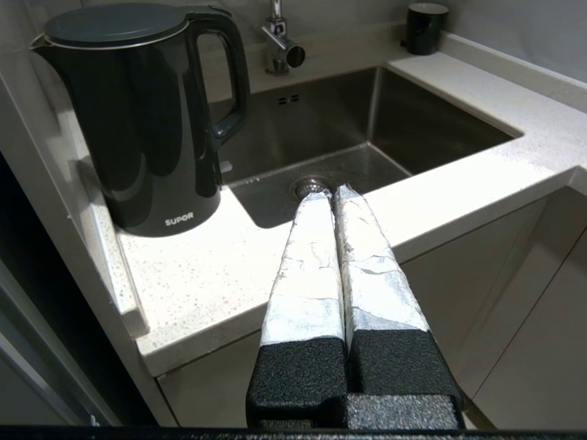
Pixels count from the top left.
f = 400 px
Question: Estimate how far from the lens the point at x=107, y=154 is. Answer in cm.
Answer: Maybe 36.1 cm.

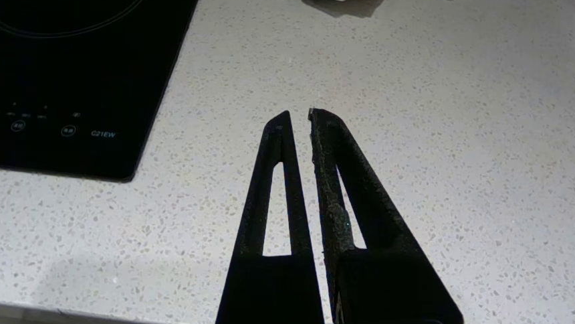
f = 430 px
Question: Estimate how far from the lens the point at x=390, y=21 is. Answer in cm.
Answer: Maybe 47.2 cm.

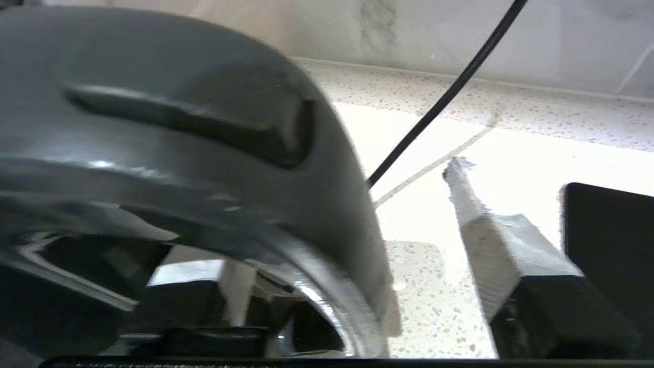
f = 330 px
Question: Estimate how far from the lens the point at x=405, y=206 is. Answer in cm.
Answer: Maybe 33.0 cm.

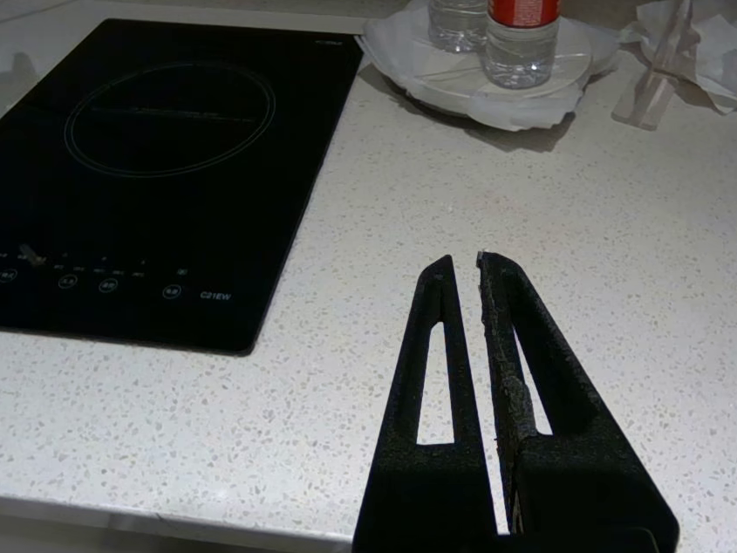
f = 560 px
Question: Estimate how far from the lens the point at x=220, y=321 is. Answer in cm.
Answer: Maybe 38.6 cm.

